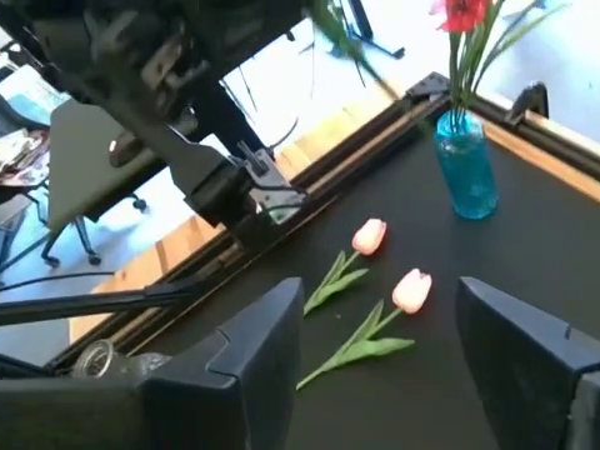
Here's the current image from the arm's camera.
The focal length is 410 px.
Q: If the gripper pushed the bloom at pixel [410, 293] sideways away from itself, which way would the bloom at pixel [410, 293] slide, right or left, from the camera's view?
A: Right
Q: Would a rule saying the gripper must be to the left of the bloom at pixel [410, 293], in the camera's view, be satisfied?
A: Yes
